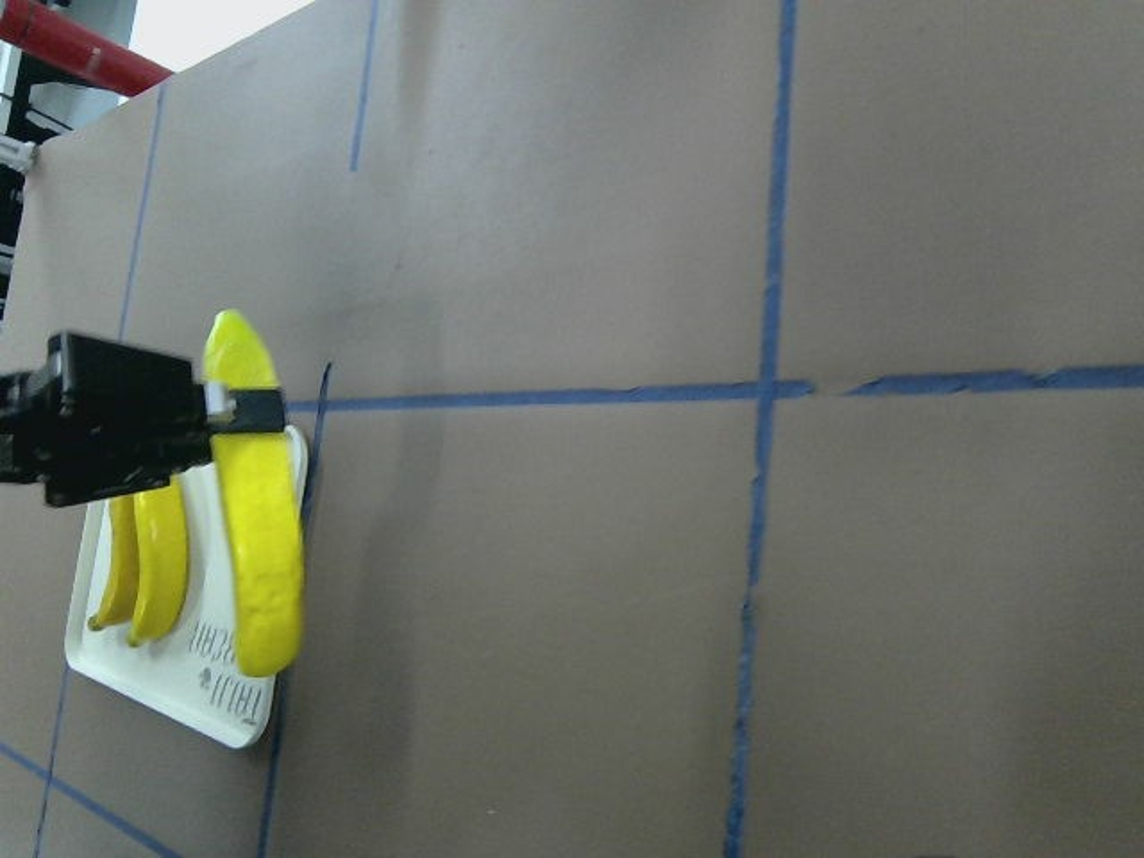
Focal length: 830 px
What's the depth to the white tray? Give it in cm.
approximately 74.6 centimetres
